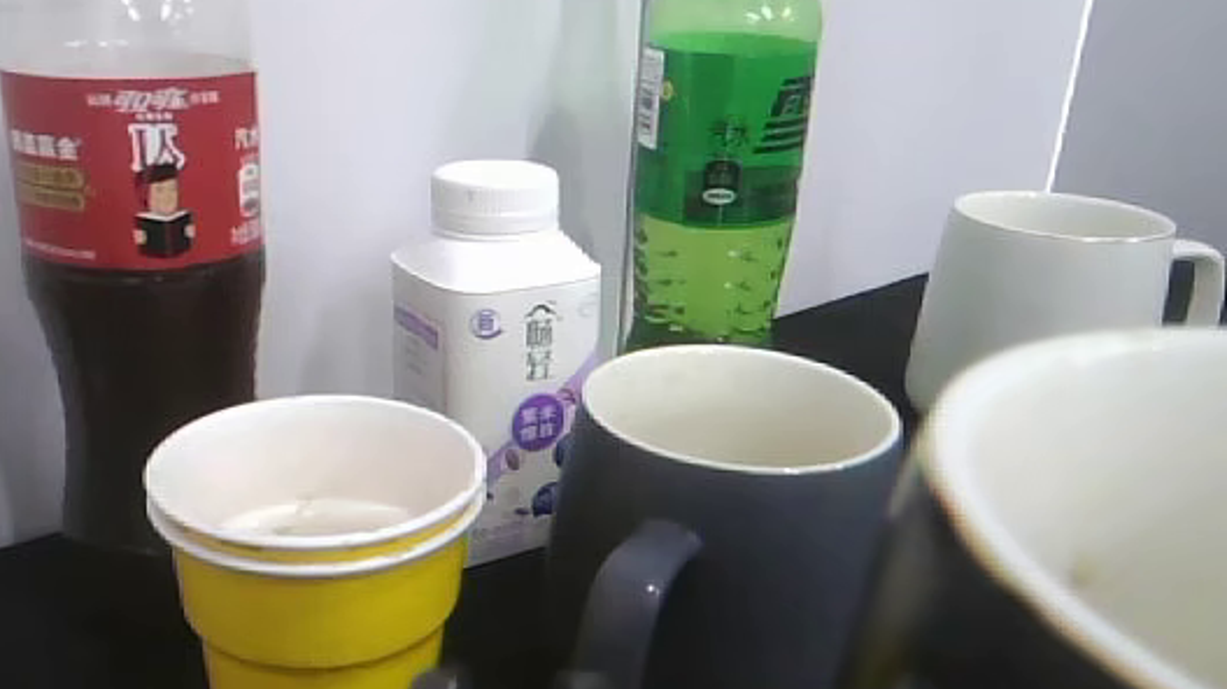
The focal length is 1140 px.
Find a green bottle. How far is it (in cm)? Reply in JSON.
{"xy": [732, 19], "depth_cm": 38.3}
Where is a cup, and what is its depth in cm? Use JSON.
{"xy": [313, 520], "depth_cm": 28.0}
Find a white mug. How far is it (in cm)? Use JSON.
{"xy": [1032, 264], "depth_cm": 43.9}
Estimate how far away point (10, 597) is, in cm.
34.4
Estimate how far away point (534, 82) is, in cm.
45.7
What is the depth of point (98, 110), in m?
0.266
